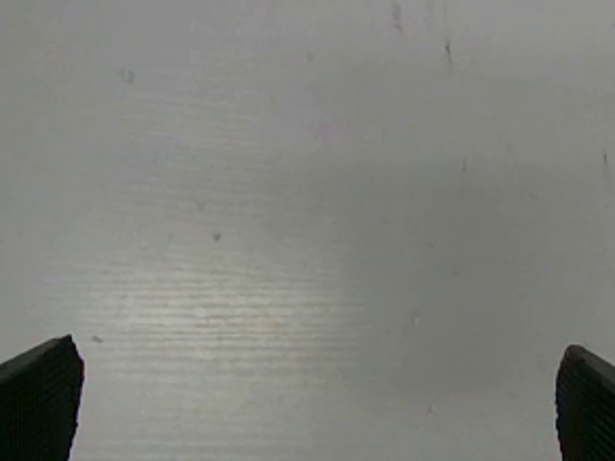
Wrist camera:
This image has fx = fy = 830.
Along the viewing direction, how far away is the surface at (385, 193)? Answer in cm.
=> 36.1 cm
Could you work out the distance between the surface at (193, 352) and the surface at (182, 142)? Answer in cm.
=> 9.1 cm
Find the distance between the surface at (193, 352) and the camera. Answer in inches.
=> 13.6 in
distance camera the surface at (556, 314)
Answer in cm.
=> 35.0 cm
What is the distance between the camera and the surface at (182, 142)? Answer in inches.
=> 14.4 in
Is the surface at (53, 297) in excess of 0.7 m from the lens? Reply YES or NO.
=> NO
